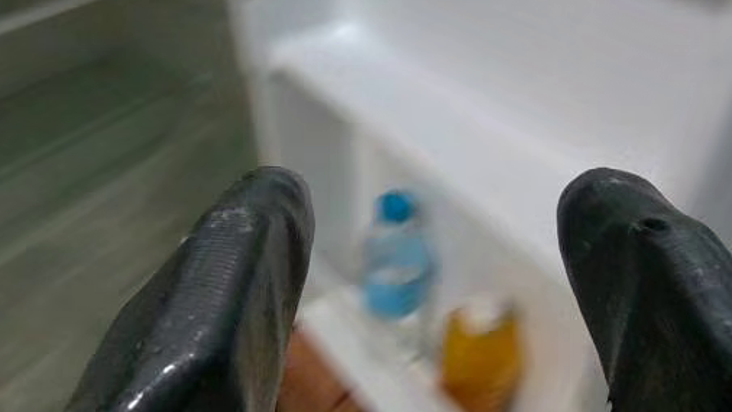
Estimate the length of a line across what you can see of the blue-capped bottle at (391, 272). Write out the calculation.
Real size ~ 6.1 cm
Endpoints: (365, 271), (433, 275)
Size in the image = sqrt((433 - 365)**2 + (275 - 271)**2) = 68 px
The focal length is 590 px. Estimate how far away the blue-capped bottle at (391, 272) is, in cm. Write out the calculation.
Distance = focal length * real size / size in the image = 590 * 6.1 / 68 = 52.9 cm
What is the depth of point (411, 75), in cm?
43.4
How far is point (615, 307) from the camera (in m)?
0.083
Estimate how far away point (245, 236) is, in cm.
7.1
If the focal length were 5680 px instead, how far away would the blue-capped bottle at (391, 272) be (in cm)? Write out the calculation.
Distance = focal length * real size / size in the image = 5680 * 6.1 / 68 = 509.5 cm
